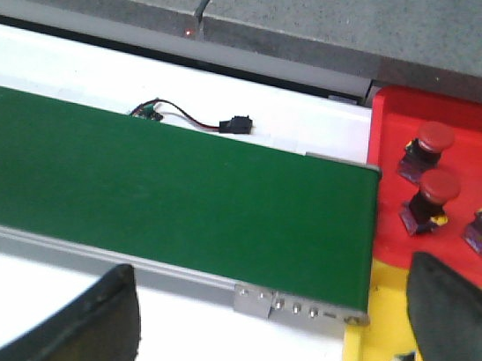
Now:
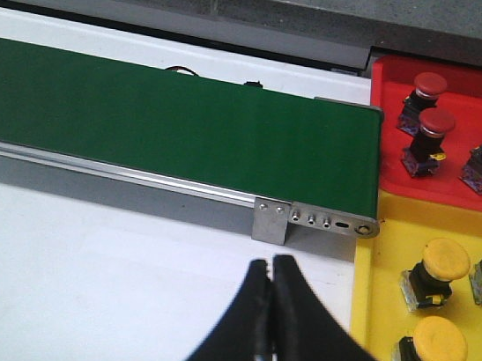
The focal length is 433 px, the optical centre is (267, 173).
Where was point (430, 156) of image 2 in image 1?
[431, 218]
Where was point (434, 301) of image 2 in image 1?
out of view
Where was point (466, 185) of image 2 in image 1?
[468, 245]
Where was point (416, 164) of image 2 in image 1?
[415, 224]
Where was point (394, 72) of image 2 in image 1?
[397, 106]
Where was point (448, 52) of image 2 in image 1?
[457, 90]
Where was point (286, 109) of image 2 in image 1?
[275, 168]
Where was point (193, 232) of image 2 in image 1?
[171, 303]
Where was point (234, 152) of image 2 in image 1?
[215, 225]
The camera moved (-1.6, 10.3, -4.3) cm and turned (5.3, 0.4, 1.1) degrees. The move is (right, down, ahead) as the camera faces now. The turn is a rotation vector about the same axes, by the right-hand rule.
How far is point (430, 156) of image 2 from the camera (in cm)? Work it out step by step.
Match in image 1: (431, 218)
Lens distortion: small
Corrected for the turn = (431, 218) rotated by (-5.3, -0.4, -1.1) degrees = (431, 256)
Shift in y = 256 - 156 = 100 px
Pixels from centre = 256 - 173 = 83 px
Depth = (focal length * move down - pixels from centre * move ahead) / shift = (433 * 10.3 - 83 * (-4.3)) / 100 = (4459.9 - (-356.9)) / 100 = 4816.8 / 100 = 48.2 cm
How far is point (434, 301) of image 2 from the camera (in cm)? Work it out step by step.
Match in image 1: out of view, so can't triangulate
Estimated depth ≈ 37.4 cm
